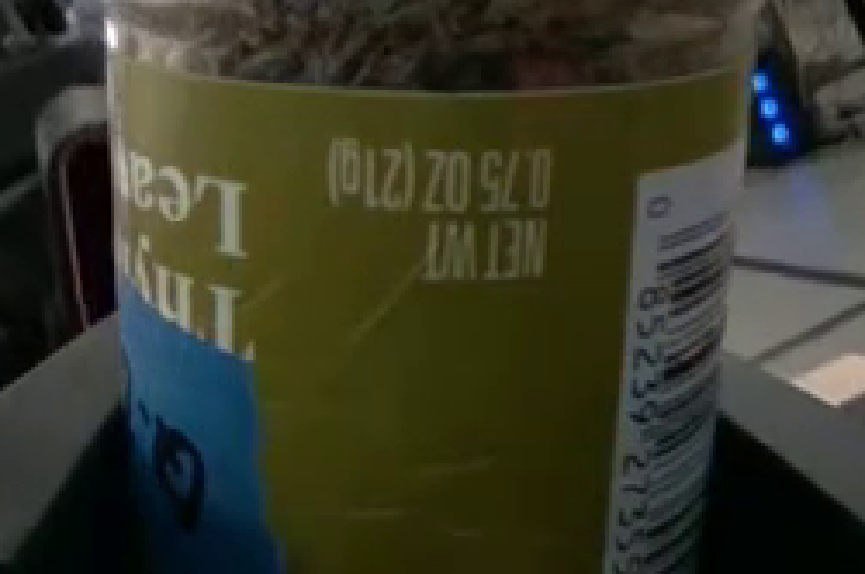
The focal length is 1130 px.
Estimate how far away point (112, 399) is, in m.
0.08
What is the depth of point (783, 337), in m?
3.09
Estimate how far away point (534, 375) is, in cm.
6.4
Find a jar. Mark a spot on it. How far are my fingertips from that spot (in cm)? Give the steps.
Where the fingertips would meet: at (395, 349), depth ≈ 10.9 cm
Jar: at (434, 223), depth ≈ 6.2 cm
Forward = object depth − fingertip depth = 6.2 − 10.9 = -4.7 cm
Right of the fingertips ≈ -0.2 cm
Down from the fingertips ≈ -1.5 cm
Total distance = √(forward² + right² + down²) = √((-4.7)² + (-0.2)² + (-1.5)²) = 4.9 cm
